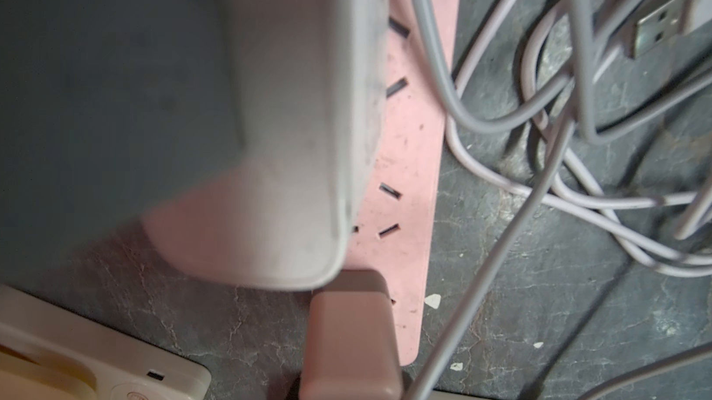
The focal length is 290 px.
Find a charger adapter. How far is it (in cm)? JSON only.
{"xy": [348, 338], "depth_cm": 8.1}
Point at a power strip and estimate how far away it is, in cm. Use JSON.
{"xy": [405, 189], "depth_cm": 9.3}
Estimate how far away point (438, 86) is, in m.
0.078
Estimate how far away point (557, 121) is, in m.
0.097
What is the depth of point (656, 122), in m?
0.105
